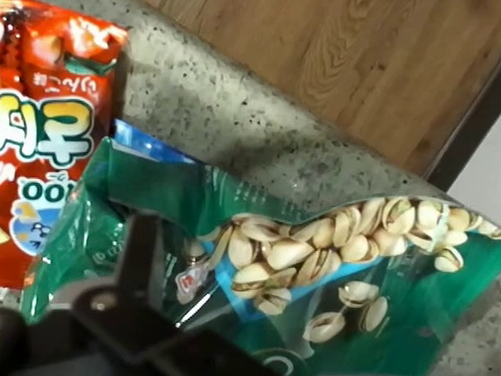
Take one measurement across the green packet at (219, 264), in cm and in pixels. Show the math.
Real size ≈ 18.9 cm
Endpoints: (50, 233), (465, 309)
Size in the image = √((465 - 50)² + (309 - 233)²) = 422 px
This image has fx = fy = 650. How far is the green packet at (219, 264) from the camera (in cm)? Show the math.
Depth = focal length · real size / size in the image = 650 · 18.9 / 422 = 29.1 cm
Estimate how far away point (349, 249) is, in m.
0.281
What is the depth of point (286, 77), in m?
1.142
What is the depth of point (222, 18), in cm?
112.1
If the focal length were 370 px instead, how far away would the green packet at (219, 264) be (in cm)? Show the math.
Depth = focal length · real size / size in the image = 370 · 18.9 / 422 = 16.6 cm
